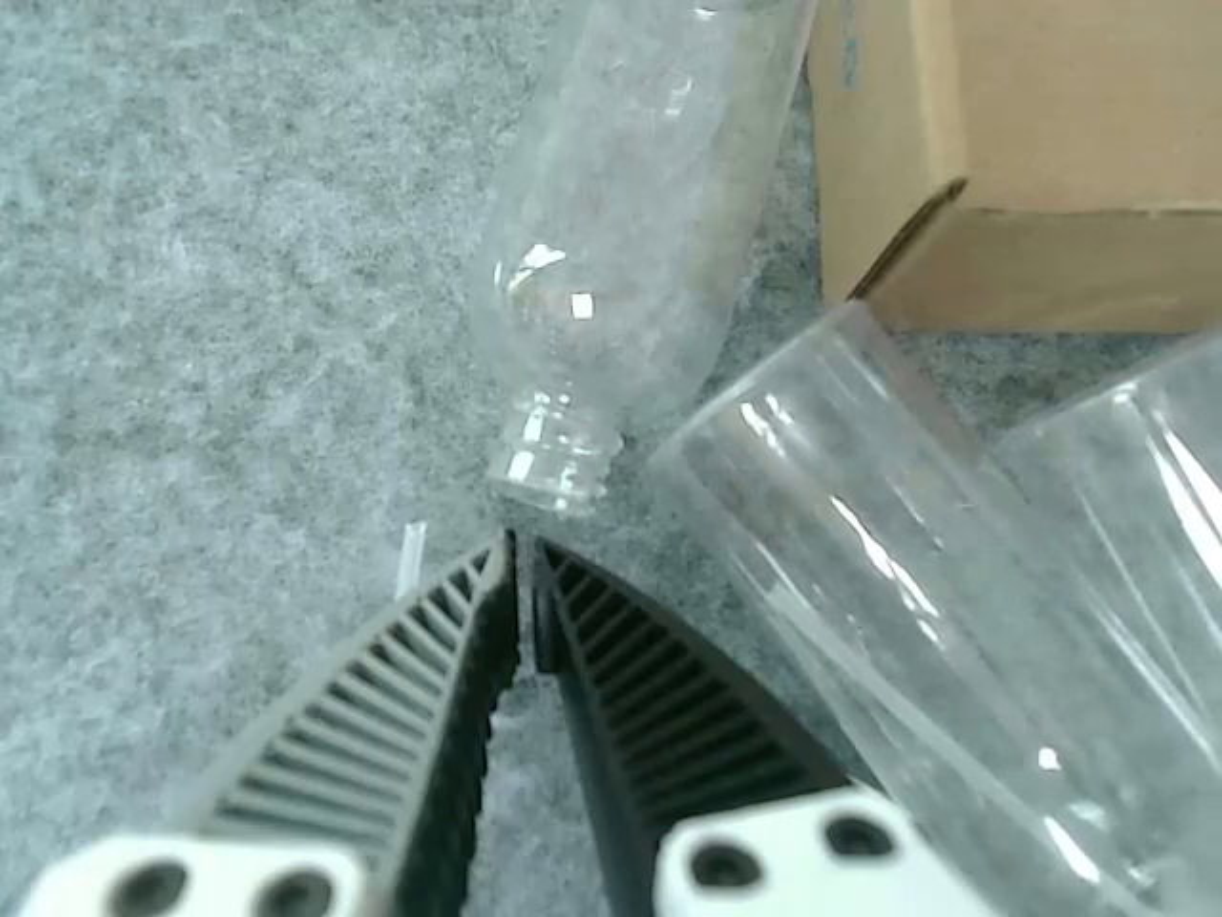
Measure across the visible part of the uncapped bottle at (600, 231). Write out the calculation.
Physical size ≈ 5.0 cm
Opposite edges: (499, 202), (741, 272)
Apparent size = √((741 − 499)² + (272 − 202)²) = 252 px
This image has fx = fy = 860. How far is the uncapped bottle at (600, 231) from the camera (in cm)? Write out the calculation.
Depth = focal length × physical size / apparent size = 860 × 5.0 / 252 = 17.1 cm
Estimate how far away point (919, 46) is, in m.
0.12
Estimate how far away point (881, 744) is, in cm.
14.3
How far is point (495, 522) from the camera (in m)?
0.15
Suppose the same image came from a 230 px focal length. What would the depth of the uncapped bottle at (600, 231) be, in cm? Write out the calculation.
Depth = focal length × physical size / apparent size = 230 × 5.0 / 252 = 4.6 cm
